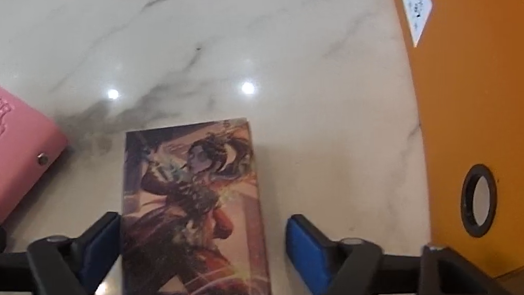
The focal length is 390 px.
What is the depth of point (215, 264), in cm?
12.0
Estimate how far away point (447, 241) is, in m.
0.14
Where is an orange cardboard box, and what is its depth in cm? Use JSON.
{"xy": [487, 70], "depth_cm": 11.6}
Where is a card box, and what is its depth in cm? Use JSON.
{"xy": [194, 221], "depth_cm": 12.9}
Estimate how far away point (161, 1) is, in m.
0.26
